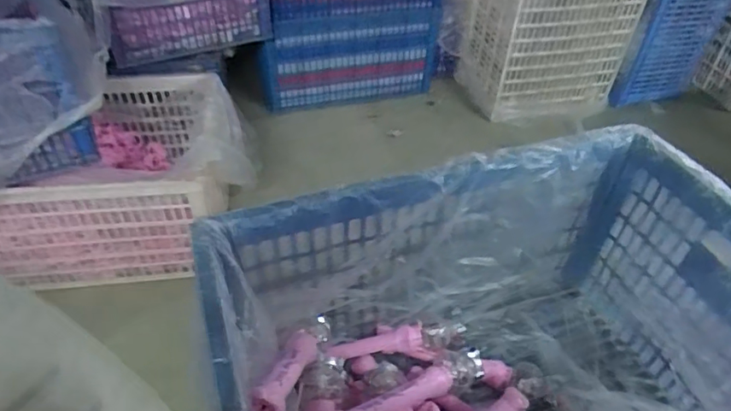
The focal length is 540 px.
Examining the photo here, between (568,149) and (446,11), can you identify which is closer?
(568,149)

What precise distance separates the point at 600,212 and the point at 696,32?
179.0 centimetres

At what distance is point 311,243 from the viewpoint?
2.878 ft

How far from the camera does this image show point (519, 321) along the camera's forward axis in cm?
114.8

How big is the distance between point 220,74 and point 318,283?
124.8cm

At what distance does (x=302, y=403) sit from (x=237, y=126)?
123.2 centimetres

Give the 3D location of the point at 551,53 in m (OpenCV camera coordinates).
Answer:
(0.784, -0.638, 2.283)

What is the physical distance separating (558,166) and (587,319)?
0.427m

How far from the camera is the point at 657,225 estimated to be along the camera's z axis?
3.247 ft

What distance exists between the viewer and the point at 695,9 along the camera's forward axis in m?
2.322

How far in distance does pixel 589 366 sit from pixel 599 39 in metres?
1.673

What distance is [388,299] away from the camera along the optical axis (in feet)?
3.320

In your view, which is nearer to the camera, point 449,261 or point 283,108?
point 449,261

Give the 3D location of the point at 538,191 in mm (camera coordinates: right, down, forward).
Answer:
(310, -24, 957)

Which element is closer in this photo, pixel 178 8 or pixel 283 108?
pixel 178 8

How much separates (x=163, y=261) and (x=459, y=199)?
1119 millimetres

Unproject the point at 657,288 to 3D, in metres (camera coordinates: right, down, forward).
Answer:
(0.556, 0.159, 1.009)

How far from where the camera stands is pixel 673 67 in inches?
98.84

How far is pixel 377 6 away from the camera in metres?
2.264

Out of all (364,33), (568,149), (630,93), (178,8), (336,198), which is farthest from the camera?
(630,93)

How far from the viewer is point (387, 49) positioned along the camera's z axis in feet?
7.850

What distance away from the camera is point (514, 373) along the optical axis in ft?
3.267

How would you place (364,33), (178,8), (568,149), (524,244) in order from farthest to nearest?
(364,33)
(178,8)
(524,244)
(568,149)
